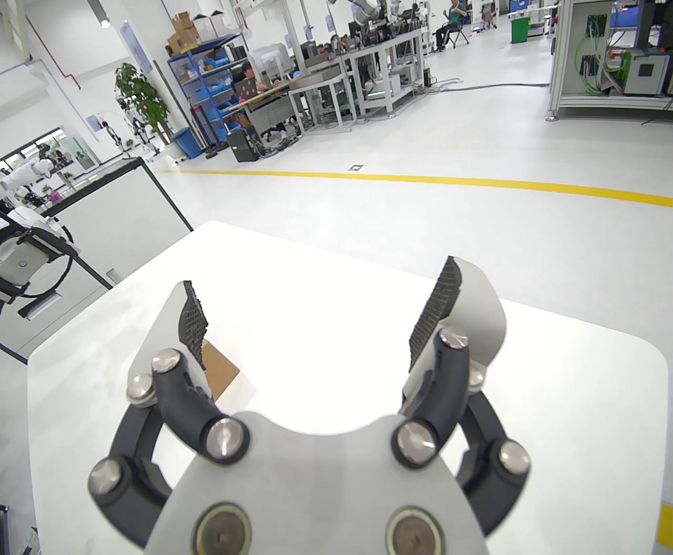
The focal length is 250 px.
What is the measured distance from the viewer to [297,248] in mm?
572

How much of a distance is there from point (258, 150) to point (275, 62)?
46.75 inches

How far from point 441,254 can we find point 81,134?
7.151m

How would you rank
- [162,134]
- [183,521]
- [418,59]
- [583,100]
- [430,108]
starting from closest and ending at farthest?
1. [183,521]
2. [583,100]
3. [430,108]
4. [418,59]
5. [162,134]

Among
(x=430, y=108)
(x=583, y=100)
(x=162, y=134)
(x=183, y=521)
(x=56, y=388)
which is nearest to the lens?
(x=183, y=521)

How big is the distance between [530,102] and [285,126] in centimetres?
317.4

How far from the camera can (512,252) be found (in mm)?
1177

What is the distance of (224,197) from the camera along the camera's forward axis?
278.4 centimetres

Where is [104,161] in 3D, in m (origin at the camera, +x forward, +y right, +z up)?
(5.235, -4.803, 2.272)

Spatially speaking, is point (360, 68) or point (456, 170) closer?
point (456, 170)

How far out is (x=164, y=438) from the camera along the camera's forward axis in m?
0.323

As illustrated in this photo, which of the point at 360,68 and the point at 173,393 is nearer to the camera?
the point at 173,393

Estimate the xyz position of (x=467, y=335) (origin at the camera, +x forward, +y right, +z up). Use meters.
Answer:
(0.081, 0.046, -0.023)

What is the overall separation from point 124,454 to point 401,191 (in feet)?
6.547

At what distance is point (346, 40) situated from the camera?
3325 mm

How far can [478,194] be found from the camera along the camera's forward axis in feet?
5.167

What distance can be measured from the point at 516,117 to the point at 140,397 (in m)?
3.215

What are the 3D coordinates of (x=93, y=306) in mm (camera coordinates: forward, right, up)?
(637, -611, -104)

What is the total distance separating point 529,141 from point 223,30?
509.5 cm

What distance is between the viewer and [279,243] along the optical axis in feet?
2.004

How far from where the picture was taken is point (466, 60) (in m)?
4.562

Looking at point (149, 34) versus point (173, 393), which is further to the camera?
point (149, 34)

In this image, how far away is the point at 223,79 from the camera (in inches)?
165.65
